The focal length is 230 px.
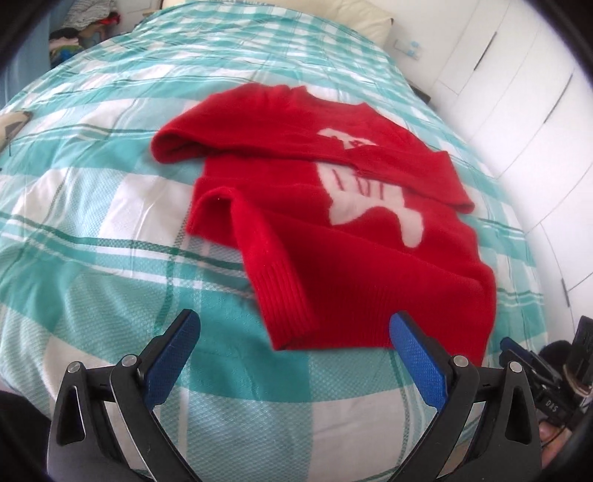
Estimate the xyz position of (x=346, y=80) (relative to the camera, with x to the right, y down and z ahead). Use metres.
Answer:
(0.154, -0.479, 0.523)

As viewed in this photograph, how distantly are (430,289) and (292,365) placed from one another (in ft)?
0.41

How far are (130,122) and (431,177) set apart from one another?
46.0 centimetres

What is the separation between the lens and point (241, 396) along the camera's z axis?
105mm

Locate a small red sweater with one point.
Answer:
(334, 223)

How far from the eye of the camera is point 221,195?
151 mm

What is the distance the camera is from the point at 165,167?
191mm

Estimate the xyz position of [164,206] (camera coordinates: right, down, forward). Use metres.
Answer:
(-0.106, -0.032, 0.166)

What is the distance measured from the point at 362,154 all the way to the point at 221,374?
0.952 feet

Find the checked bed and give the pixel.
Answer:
(92, 260)

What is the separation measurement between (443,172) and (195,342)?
41.6 cm

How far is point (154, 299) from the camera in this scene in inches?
5.01

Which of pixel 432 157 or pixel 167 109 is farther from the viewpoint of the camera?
pixel 432 157

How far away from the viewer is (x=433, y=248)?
0.22 metres

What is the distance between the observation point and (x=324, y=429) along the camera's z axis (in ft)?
0.34

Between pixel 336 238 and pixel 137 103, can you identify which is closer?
pixel 336 238

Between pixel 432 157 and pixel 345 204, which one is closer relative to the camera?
pixel 345 204

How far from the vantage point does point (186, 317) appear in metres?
0.10

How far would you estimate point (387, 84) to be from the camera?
685mm
